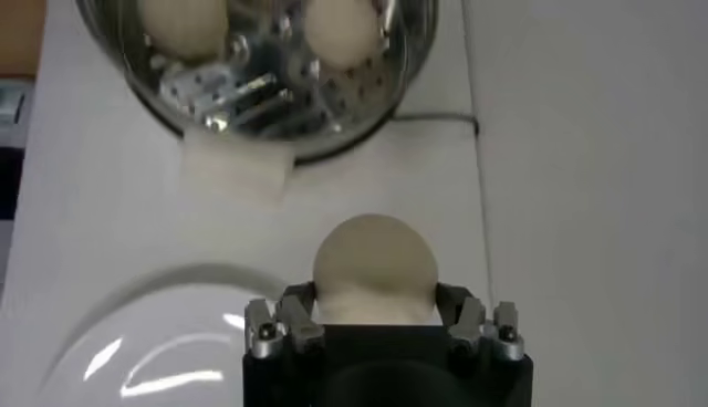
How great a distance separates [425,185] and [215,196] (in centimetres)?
29.0

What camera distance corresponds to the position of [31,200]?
42.3 centimetres

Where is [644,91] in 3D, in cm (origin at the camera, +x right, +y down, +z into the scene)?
(24.7, -9.8, 31.0)

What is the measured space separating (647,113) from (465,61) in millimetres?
331

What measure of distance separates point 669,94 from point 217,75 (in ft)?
1.295

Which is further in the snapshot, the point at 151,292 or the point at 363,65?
the point at 151,292

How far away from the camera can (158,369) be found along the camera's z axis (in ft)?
1.345

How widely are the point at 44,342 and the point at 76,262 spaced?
0.089m

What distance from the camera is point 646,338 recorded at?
30.2cm

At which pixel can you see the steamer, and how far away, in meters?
[254,65], 0.361 meters

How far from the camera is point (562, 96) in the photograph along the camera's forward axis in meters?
0.398

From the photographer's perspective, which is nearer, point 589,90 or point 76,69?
point 589,90

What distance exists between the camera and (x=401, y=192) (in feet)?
1.702

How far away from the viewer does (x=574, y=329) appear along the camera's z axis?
376mm

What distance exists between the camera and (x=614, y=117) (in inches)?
13.24

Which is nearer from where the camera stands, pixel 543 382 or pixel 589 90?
pixel 589 90

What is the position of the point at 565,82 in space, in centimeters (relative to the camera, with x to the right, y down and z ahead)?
(22.8, -13.5, 39.5)

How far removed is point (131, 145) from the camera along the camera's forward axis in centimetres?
45.5
